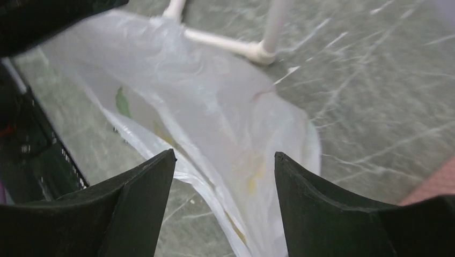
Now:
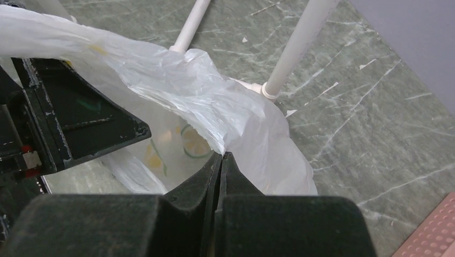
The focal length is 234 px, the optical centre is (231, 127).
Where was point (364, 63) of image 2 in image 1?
[378, 6]
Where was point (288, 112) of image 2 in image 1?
[290, 70]
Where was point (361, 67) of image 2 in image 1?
[374, 11]
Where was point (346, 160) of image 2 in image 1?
[352, 115]
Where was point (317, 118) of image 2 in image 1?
[322, 74]
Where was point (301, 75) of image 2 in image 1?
[305, 27]
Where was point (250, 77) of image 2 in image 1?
[250, 35]
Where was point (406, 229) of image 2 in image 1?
[412, 182]
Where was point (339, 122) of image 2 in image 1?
[345, 77]
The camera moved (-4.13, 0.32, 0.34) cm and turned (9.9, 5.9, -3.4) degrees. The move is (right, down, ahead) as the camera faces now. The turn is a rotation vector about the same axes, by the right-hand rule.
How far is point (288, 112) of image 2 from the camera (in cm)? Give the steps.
Same point in image 1: (290, 70)
Lens distortion: small
Corrected for the turn = (290, 70) rotated by (-9.9, -5.9, 3.4) degrees = (266, 115)
Disparity in x = 266 - 288 = -22 px
Pixels from centre = 266 - 231 = 35 px
Depth = (focal length · move right - pixels from centre · move ahead) / disparity = (234 · (-4.13) - 35 · 0.34) / (-22) = (-966.42 - 11.9) / (-22) = -978.32 / (-22) = 44.5 cm
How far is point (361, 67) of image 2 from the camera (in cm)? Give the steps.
Same point in image 1: (374, 11)
Lens distortion: small
Corrected for the turn = (374, 11) rotated by (-9.9, -5.9, 3.4) degrees = (340, 69)
Disparity in x = 340 - 361 = -21 px
Pixels from centre = 340 - 231 = 109 px
Depth = (focal length · move right - pixels from centre · move ahead) / disparity = (234 · (-4.13) - 109 · 0.34) / (-21) = (-966.42 - 37.06) / (-21) = -1003.48 / (-21) = 47.8 cm
